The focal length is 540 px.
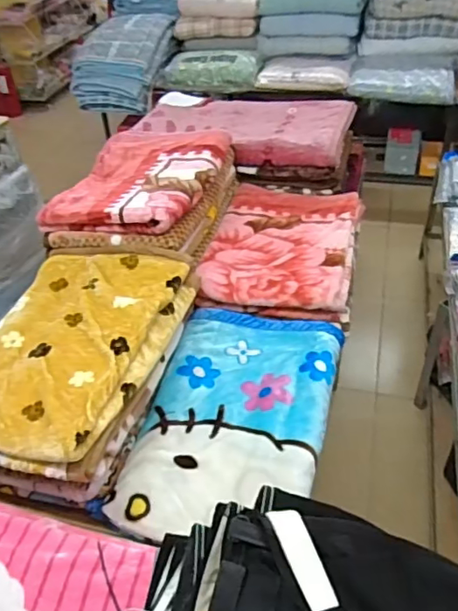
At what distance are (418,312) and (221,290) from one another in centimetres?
98.2

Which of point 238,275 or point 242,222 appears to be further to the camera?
point 242,222

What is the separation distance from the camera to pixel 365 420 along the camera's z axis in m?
1.94

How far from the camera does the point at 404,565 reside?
631 millimetres

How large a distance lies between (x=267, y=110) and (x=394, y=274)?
34.83 inches

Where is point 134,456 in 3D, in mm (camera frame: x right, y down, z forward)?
(-218, 348, 1234)

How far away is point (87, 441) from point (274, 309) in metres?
0.69

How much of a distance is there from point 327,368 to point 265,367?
161mm

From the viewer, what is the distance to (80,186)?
1791mm

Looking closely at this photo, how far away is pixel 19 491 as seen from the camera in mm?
1231

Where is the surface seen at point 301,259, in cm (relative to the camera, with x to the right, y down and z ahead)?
(21.8, -14.0, 166.2)

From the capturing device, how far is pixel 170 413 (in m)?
1.31

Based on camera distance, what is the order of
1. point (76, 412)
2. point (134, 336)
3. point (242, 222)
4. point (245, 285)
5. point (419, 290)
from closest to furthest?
point (76, 412), point (134, 336), point (245, 285), point (242, 222), point (419, 290)

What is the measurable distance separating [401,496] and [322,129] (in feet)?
4.33

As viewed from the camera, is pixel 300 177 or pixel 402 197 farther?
pixel 402 197

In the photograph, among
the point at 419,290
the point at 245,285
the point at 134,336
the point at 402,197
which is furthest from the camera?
the point at 402,197

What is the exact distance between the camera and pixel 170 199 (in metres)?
1.56

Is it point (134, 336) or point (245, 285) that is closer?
point (134, 336)

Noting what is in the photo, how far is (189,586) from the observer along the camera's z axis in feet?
2.32

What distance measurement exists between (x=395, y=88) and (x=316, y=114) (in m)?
0.69

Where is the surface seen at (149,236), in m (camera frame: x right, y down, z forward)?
(-0.223, -0.194, 1.536)

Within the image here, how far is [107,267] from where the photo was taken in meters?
1.51

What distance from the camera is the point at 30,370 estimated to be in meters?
1.24
